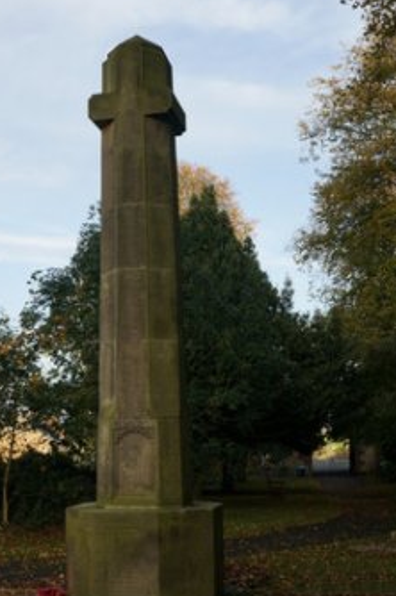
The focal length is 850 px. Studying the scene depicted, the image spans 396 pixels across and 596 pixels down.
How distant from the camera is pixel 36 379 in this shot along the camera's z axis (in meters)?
21.8

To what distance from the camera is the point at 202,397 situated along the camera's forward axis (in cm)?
2367

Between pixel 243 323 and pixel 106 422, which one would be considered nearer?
pixel 106 422

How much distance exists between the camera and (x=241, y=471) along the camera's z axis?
114 feet

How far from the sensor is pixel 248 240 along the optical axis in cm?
3258

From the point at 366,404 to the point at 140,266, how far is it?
23.3m

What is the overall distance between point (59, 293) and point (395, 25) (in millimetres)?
11962

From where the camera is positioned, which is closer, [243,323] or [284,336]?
[243,323]

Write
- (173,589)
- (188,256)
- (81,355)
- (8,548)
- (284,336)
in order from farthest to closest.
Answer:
(284,336)
(188,256)
(81,355)
(8,548)
(173,589)

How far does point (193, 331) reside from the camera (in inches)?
945

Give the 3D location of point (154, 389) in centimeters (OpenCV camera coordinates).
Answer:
(-48, 101, 933)

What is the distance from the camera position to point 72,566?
29.9ft

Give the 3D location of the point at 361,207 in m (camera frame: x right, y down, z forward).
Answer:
(5.72, -3.14, 30.77)

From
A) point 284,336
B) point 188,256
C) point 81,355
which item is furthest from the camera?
point 284,336

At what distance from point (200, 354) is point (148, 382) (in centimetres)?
1497

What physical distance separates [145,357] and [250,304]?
683 inches

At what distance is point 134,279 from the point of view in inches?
376

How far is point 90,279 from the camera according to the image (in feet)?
74.1

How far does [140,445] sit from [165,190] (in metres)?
2.91

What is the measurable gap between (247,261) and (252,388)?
5.05 metres

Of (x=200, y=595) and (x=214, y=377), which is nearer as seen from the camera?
(x=200, y=595)

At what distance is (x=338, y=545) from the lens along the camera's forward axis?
1740 cm

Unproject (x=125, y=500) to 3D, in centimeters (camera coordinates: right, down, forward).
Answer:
(-78, 219, 909)
